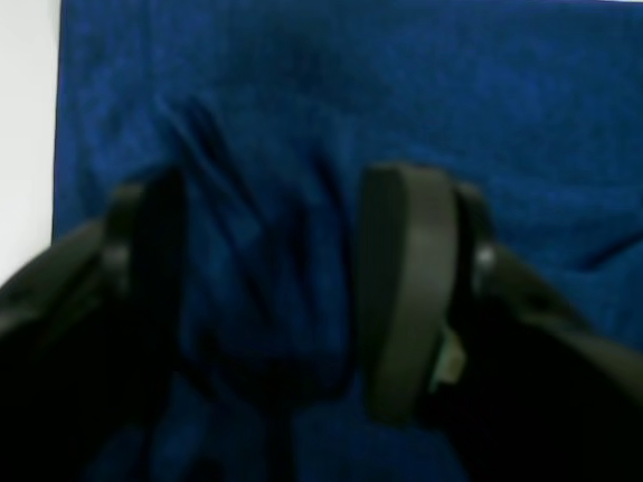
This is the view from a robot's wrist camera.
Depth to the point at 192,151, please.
Approximately 14.3 cm.
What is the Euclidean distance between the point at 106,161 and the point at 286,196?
Estimated: 4.3 cm.
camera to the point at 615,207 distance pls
Roughly 17.9 cm from the viewpoint.
